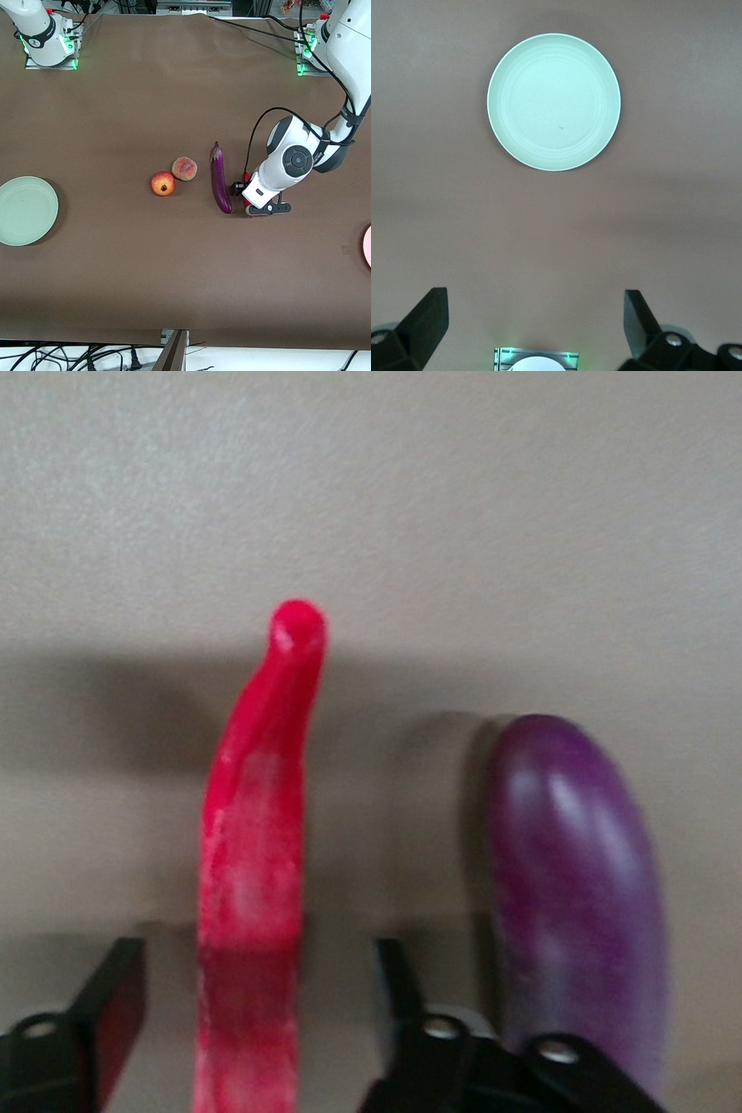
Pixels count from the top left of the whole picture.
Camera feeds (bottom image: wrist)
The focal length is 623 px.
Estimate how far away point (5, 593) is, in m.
0.136
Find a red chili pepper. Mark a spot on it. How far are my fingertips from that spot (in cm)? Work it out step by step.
Where the fingertips would meet: at (257, 970), depth ≈ 16.4 cm
Red chili pepper: at (255, 857), depth ≈ 13.4 cm
Forward = object depth - fingertip depth = 13.4 - 16.4 = -3.0 cm
Right of the fingertips ≈ 0.2 cm
Down from the fingertips ≈ -3.6 cm
Distance = √(forward² + right² + down²) = √((-3.0)² + 0.2² + (-3.6)²) = 4.7 cm
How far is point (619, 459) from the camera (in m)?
0.149
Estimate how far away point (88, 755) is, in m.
0.147
